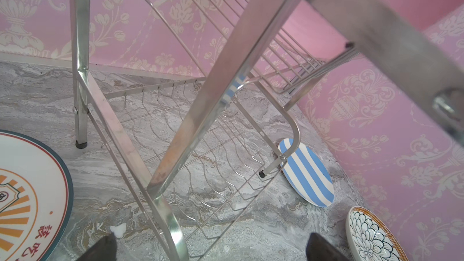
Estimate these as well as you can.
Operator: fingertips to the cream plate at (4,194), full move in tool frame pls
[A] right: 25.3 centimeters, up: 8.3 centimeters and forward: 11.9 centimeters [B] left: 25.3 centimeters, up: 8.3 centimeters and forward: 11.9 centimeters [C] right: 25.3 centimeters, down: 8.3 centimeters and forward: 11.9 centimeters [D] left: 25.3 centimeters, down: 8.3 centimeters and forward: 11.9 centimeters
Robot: D
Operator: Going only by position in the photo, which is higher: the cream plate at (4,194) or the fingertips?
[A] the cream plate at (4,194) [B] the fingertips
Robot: A
